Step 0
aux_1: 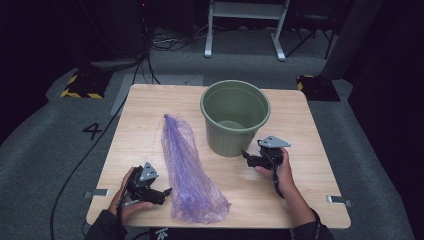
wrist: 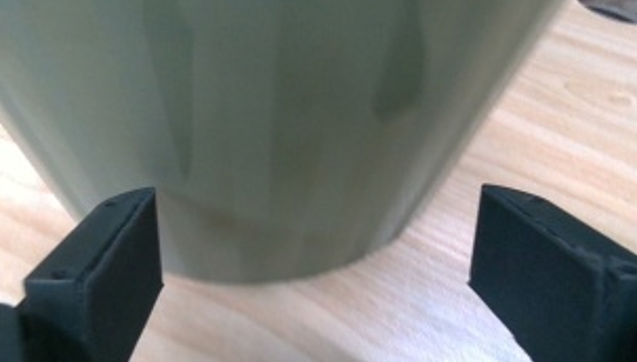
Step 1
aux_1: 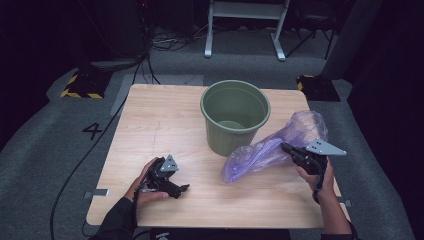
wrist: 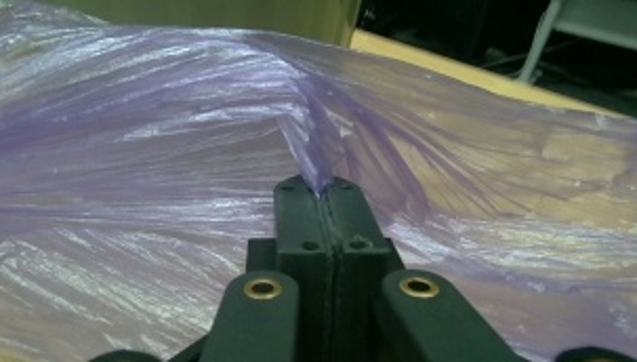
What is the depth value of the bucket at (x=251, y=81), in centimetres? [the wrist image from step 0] About 7.8 centimeters.
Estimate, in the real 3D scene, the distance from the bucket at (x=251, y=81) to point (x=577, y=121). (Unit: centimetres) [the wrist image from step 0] About 17.7 centimeters.
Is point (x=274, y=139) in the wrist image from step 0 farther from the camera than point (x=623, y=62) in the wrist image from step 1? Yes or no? No.
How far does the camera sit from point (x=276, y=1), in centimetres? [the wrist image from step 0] About 6.7 centimeters.
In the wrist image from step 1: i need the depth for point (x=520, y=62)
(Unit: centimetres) About 193.9 centimeters.
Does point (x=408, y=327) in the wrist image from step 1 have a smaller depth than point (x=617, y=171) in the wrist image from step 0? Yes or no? Yes.
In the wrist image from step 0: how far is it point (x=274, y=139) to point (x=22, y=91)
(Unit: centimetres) About 5.1 centimeters.
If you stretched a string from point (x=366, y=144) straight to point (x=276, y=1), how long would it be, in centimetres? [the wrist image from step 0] About 4.0 centimeters.
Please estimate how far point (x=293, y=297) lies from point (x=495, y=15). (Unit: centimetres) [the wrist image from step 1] About 189.8 centimeters.
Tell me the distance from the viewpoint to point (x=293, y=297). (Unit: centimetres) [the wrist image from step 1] About 6.8 centimeters.
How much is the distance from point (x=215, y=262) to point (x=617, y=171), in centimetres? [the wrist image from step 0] About 15.9 centimeters.
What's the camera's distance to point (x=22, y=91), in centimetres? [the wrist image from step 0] About 8.5 centimeters.
